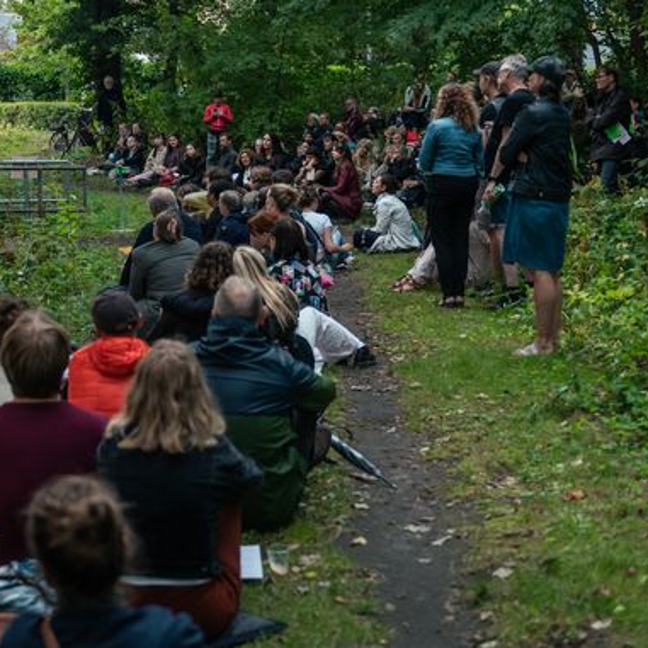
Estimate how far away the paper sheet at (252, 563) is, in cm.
589.1
